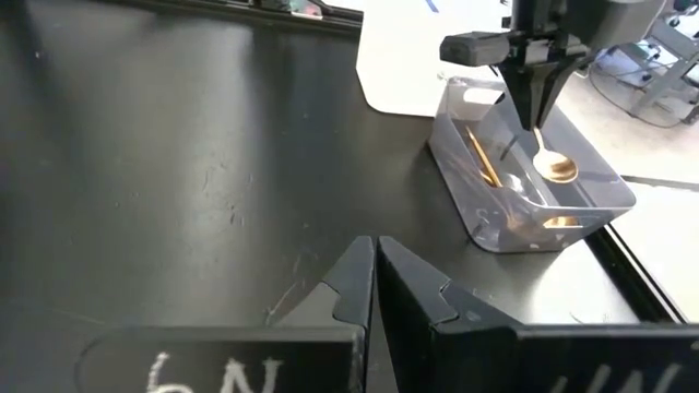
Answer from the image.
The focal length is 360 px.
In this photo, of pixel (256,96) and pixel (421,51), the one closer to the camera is pixel (256,96).
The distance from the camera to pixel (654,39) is 104 inches.
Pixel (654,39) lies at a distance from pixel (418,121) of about 128 inches.
